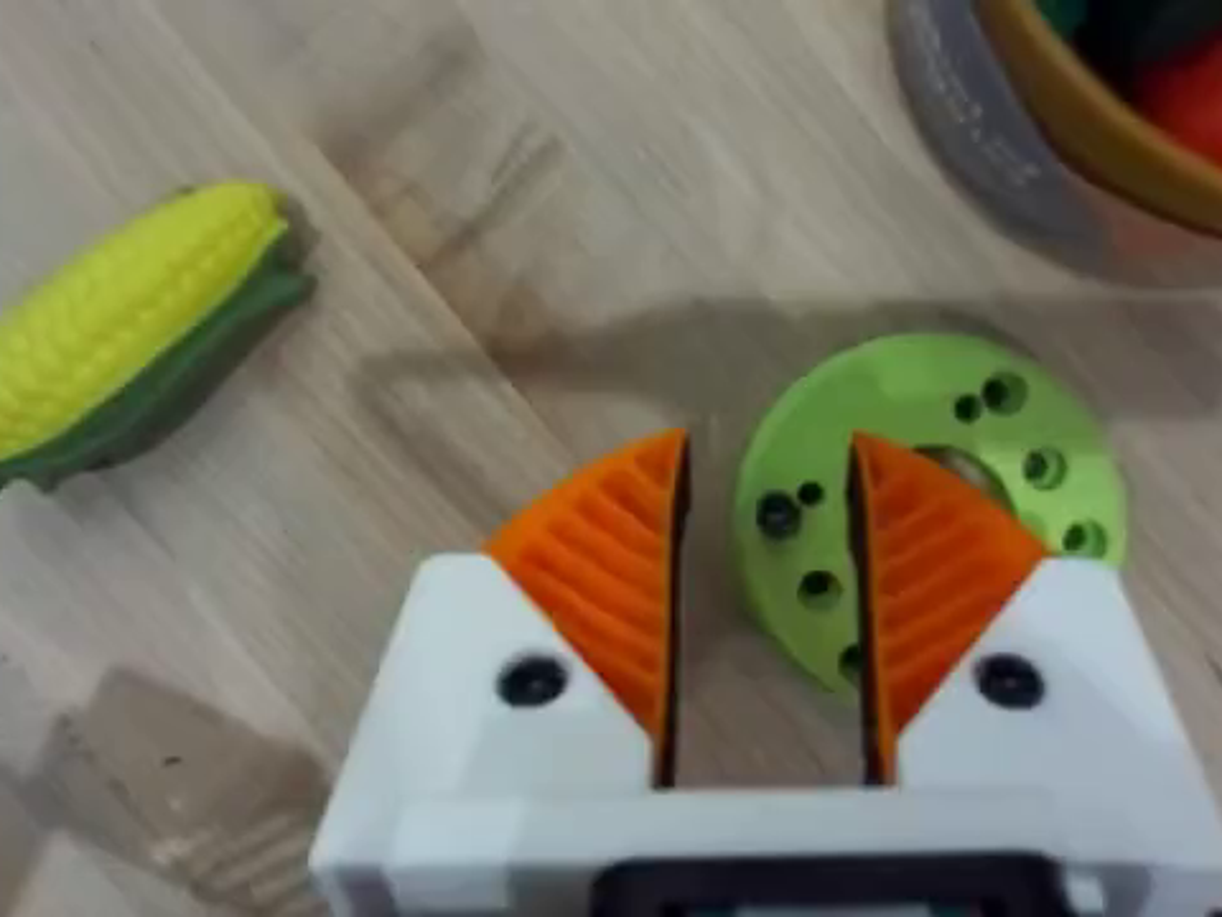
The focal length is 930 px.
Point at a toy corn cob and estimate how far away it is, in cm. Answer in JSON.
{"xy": [105, 357], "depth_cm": 19.3}
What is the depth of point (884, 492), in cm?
17.7
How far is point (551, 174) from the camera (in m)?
0.22
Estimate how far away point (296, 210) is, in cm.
22.0
